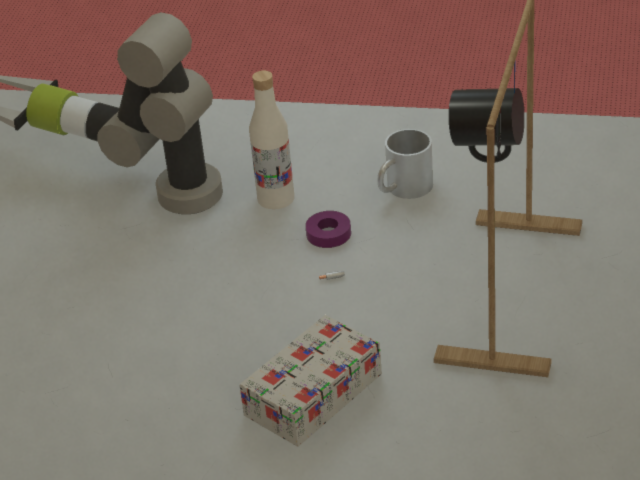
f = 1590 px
Quick one: depth of the mug near 407,164?
Options: 249 centimeters | 71 centimeters | 38 centimeters | 133 centimeters

249 centimeters

Quick one: depth of the surface at 260,91?
Options: 435 centimeters | 241 centimeters | 1417 centimeters | 785 centimeters

241 centimeters

Quick one: depth of the box near 311,380?
Options: 145 centimeters | 67 centimeters | 98 centimeters | 213 centimeters

213 centimeters

